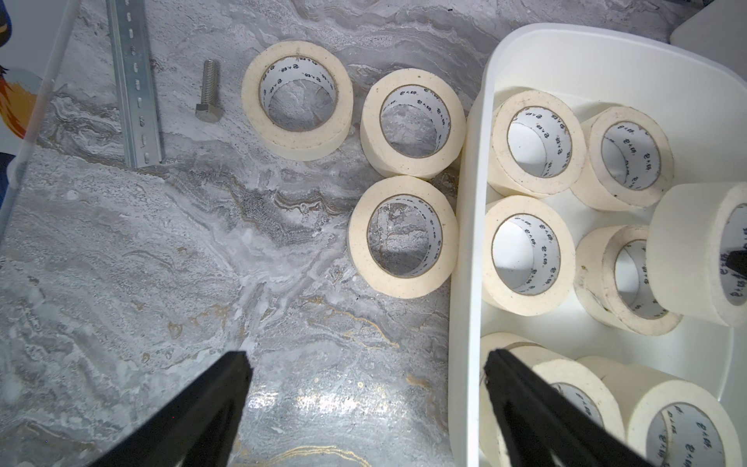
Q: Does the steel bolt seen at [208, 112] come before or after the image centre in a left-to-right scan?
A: before
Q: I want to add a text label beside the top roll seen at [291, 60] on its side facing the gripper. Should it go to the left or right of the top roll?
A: right
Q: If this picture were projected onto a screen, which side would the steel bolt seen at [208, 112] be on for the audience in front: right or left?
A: left
